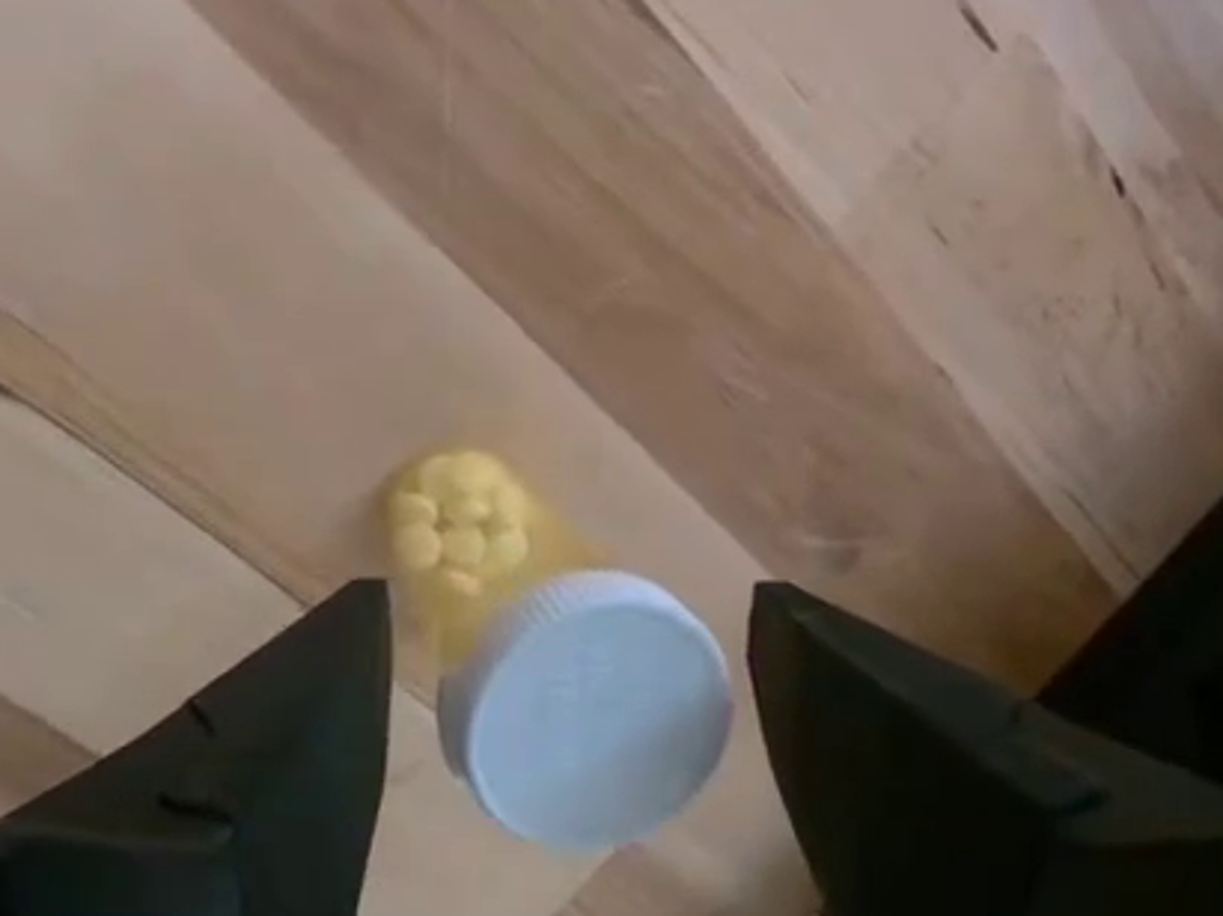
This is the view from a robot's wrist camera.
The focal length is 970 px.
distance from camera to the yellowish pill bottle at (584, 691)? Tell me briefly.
About 3.5 inches from the camera.

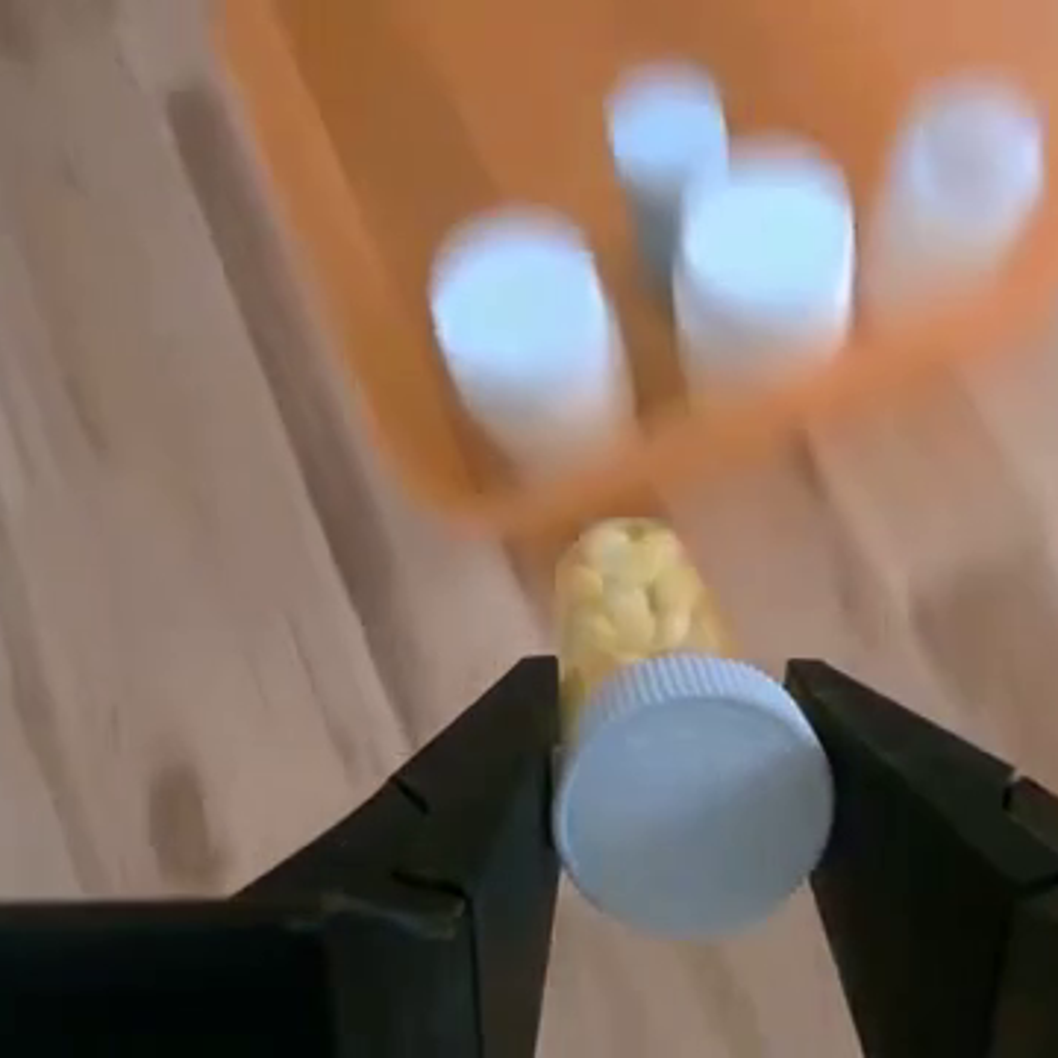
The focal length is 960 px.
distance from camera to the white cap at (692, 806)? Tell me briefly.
About 3.3 inches from the camera.

